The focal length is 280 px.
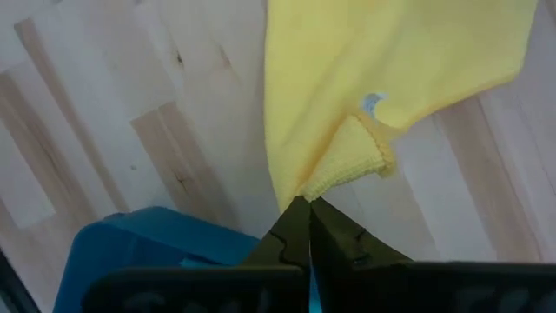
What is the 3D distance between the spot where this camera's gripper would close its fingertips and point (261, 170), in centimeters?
11.7

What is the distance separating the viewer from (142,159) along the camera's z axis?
8.61 inches

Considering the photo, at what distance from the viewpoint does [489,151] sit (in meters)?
0.229

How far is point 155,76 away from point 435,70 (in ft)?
0.698

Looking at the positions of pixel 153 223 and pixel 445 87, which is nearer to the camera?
pixel 153 223

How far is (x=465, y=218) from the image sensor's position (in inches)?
9.21

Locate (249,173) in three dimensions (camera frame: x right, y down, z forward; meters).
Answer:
(-0.023, 0.012, 0.223)

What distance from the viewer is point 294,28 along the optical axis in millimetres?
211

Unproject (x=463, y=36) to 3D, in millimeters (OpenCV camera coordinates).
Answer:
(141, -93, 213)

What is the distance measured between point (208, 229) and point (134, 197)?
0.222 feet

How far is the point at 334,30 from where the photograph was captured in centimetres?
21.1

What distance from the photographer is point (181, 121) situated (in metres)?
0.217

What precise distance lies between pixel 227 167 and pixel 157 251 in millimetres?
88

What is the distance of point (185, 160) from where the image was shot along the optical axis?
8.66 inches

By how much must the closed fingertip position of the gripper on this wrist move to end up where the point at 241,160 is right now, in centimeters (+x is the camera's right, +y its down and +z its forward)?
(-3.9, -1.7, 11.3)

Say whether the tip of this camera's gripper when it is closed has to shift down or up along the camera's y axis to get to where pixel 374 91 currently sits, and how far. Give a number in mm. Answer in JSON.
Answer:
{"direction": "up", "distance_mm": 68}

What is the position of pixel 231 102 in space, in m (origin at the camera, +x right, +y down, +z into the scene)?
(-0.036, -0.043, 0.217)

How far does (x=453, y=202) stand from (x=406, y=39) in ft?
0.448

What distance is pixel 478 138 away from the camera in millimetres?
227

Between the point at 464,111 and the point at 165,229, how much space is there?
239mm

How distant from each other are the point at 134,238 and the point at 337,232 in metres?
0.200

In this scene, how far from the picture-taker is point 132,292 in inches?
1.40

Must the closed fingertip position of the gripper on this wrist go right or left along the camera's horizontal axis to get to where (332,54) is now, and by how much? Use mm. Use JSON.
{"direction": "right", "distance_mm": 30}

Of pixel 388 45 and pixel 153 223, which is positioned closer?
pixel 153 223
